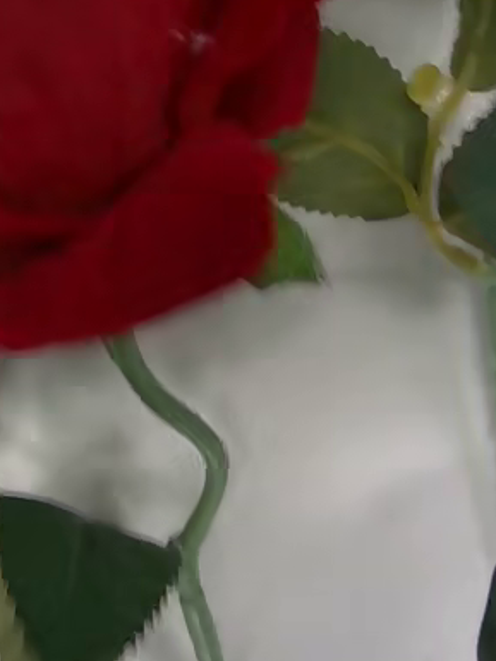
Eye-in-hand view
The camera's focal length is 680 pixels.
I want to know how far the surface at (x=342, y=297) is from the camera.
=> 148 mm
I'd like the distance from the camera to the surface at (x=213, y=502).
=> 153 mm
How far off is the surface at (x=235, y=466) from whoever took this picture?
=> 156 mm
How far is the surface at (x=409, y=109) from where the picture was taken?
=> 125 mm
